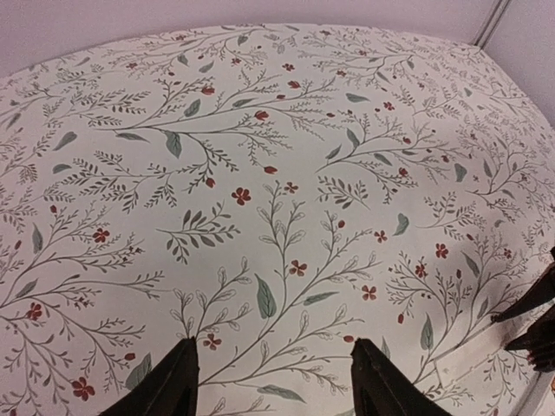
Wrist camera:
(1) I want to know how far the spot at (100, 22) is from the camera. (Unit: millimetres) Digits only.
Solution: 337
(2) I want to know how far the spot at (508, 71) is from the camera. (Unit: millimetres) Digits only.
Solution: 562
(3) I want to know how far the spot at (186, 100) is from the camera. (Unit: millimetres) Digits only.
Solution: 312
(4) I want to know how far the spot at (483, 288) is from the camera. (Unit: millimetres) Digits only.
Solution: 238
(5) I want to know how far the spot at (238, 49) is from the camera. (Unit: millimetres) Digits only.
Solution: 377
